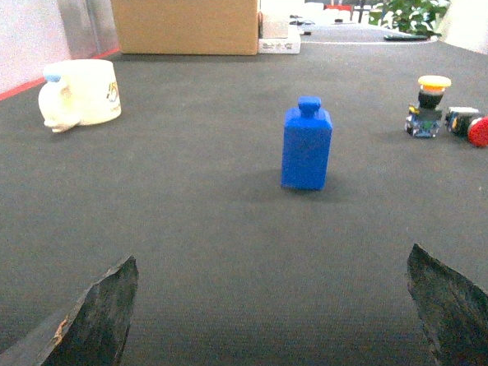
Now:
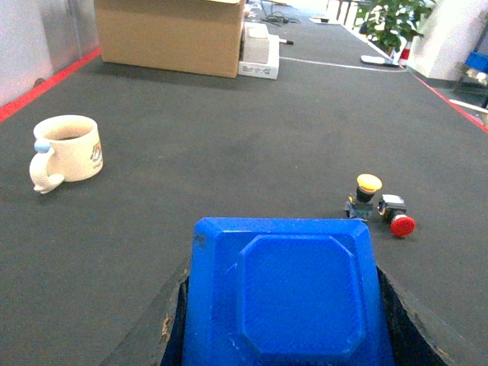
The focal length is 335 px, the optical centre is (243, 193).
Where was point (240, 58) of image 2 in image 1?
[260, 36]
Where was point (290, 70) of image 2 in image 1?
[313, 49]
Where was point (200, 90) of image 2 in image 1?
[221, 64]
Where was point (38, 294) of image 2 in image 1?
[42, 208]
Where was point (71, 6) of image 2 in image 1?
[88, 4]
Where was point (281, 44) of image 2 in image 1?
[298, 34]
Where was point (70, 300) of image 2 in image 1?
[81, 212]
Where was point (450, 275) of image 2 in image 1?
out of view
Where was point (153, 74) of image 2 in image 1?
[172, 58]
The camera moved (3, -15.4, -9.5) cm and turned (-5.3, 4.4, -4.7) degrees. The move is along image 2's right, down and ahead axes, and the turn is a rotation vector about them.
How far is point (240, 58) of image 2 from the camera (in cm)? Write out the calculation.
Match in image 1: (260, 36)
Lens distortion: small
With the camera's turn undone = (260, 36) rotated by (5.3, -4.4, 4.7) degrees = (249, -2)
Shift in y = -2 - 58 = -60 px
Pixels from centre = -2 - 193 = -195 px
Depth = (focal length * move down - pixels from centre * move ahead) / shift = (335 * (-15.4) - (-195) * (-9.5)) / (-60) = (-5159 - 1852.5) / (-60) = -7011.5 / (-60) = 116.9 cm
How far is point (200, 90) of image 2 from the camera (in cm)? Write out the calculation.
Match in image 1: (221, 64)
Lens distortion: small
With the camera's turn undone = (221, 64) rotated by (5.3, -4.4, 4.7) degrees = (206, 23)
Shift in y = 23 - 90 = -67 px
Pixels from centre = 23 - 193 = -170 px
Depth = (focal length * move down - pixels from centre * move ahead) / shift = (335 * (-15.4) - (-170) * (-9.5)) / (-67) = (-5159 - 1615) / (-67) = -6774 / (-67) = 101.1 cm
